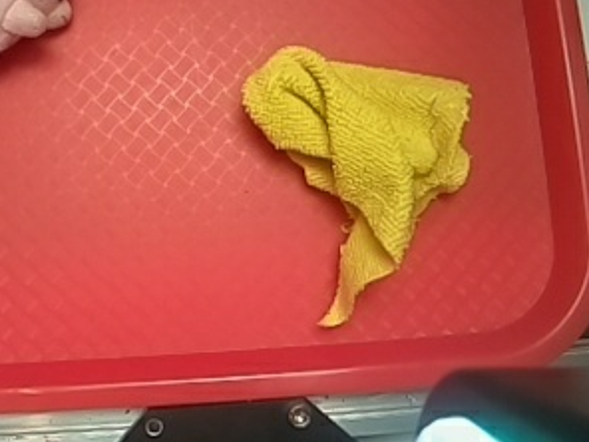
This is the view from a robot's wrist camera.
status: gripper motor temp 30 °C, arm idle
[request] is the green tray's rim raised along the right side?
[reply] The rim is raised there, but the tray is red, not green.
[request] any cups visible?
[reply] No, none visible
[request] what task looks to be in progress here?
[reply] Probably picking up or folding a cloth
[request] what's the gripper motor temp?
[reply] The gripper motor is at 30 °C.
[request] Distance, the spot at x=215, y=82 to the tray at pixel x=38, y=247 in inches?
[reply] 4.5
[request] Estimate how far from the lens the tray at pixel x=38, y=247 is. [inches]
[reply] 11.5
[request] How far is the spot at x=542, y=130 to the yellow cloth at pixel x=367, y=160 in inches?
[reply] 3.9
